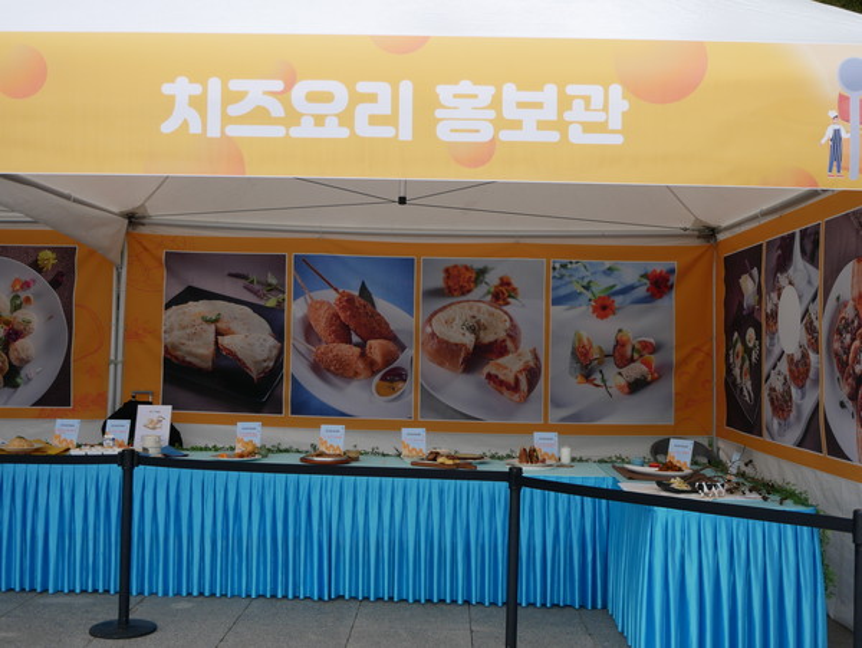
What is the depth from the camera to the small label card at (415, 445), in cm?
622.0
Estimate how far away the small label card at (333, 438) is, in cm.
624.0
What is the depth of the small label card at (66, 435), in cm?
622.0
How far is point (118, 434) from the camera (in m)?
6.215
